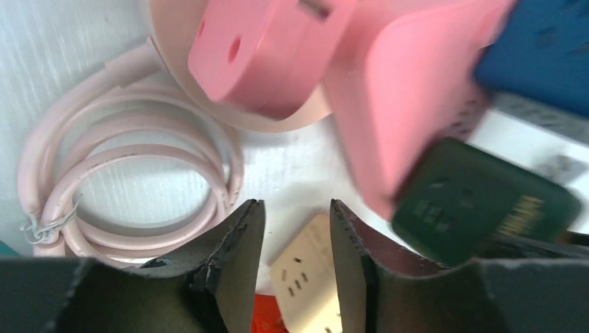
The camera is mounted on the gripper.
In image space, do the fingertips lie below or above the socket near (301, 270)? above
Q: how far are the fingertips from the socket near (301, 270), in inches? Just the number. 2.1
